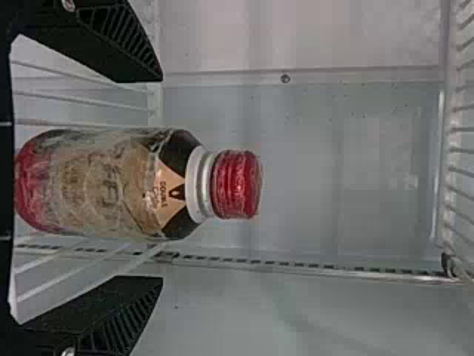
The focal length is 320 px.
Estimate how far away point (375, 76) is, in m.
0.306
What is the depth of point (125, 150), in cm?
16.2
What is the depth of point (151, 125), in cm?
32.4
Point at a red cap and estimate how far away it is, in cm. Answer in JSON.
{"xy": [237, 174], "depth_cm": 16.5}
